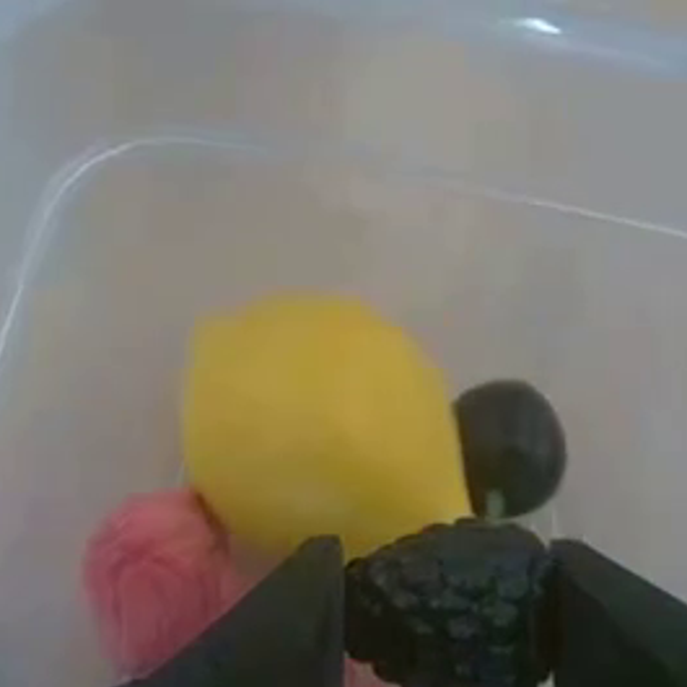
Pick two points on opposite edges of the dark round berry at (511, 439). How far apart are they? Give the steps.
True span ≈ 2.4 cm
Opposite edges: (499, 379), (525, 511)
Span in the image = sqrt((525 - 499)^2 + (511 - 379)^2) = 135 px
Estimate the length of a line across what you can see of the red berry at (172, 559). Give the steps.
True span ≈ 2.2 cm
Opposite edges: (97, 621), (215, 524)
Span in the image = sqrt((215 - 97)^2 + (621 - 524)^2) = 153 px
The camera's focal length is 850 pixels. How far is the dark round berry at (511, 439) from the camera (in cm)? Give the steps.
Depth = focal length * true span / span in the image = 850 * 2.4 / 135 = 15.1 cm
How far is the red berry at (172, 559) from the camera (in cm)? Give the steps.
Depth = focal length * true span / span in the image = 850 * 2.2 / 153 = 12.2 cm
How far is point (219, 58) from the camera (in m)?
0.201
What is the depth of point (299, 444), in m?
0.117
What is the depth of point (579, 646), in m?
0.092
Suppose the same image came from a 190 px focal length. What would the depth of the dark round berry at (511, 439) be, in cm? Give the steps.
Depth = focal length * true span / span in the image = 190 * 2.4 / 135 = 3.4 cm
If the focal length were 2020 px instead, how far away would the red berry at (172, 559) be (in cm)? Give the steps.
Depth = focal length * true span / span in the image = 2020 * 2.2 / 153 = 29.0 cm
